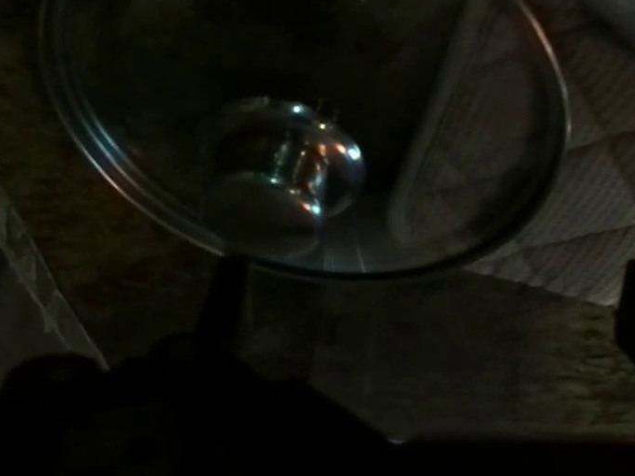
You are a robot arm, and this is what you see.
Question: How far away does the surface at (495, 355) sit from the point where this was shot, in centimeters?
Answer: That's 39.4 cm.

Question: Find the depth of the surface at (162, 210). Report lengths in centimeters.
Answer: The camera is 31.2 cm from the surface at (162, 210).

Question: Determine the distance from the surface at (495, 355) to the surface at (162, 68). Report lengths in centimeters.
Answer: 24.9 cm or so.

